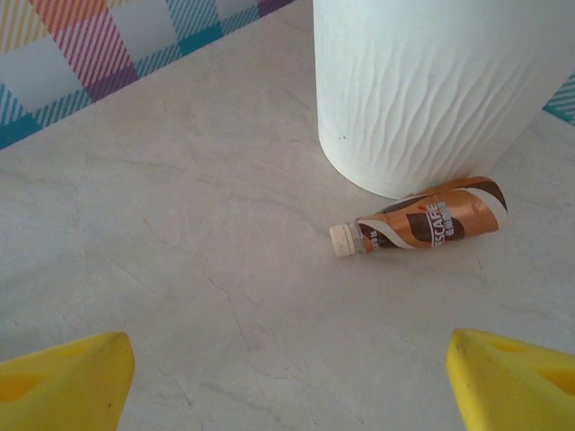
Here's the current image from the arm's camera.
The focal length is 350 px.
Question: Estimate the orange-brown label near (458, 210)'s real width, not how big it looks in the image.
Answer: about 5.4 centimetres

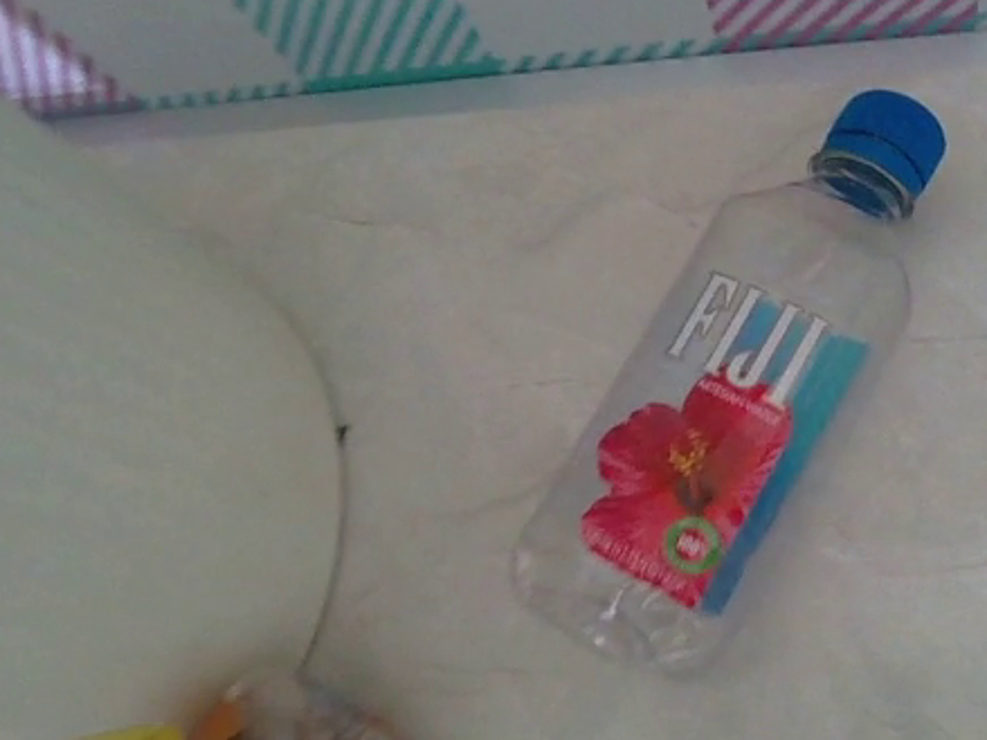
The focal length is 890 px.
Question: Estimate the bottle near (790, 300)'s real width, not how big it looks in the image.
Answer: about 5.1 centimetres

